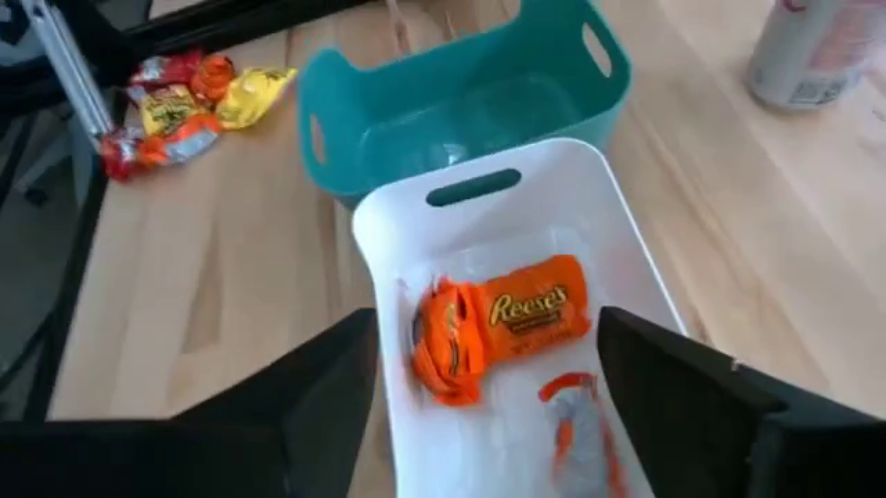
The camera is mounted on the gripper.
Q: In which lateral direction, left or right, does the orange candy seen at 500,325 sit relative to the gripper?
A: right
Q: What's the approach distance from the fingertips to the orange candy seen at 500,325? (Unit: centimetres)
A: 12.9 cm
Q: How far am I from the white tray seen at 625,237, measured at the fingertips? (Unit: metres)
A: 0.140 m
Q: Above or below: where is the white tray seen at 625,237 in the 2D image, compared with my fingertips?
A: above
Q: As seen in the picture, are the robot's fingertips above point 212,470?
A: yes
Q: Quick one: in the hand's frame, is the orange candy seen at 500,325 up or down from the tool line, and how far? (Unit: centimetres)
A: 7.5 cm down
